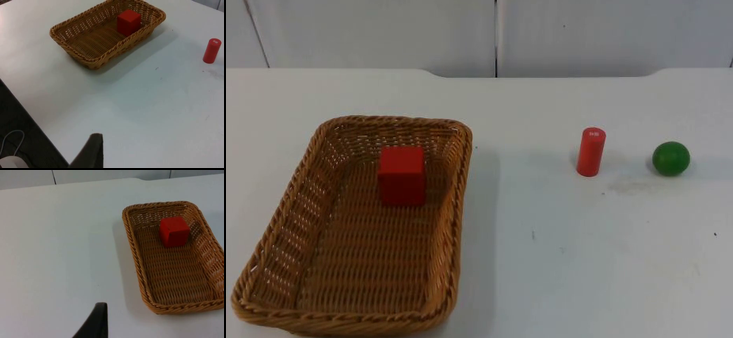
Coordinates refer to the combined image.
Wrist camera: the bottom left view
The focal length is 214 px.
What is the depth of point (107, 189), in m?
0.707
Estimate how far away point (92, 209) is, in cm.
63.8
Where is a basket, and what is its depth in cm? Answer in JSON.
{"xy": [134, 250], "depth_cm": 44.6}
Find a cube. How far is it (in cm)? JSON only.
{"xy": [173, 231], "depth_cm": 47.3}
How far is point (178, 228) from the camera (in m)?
0.479
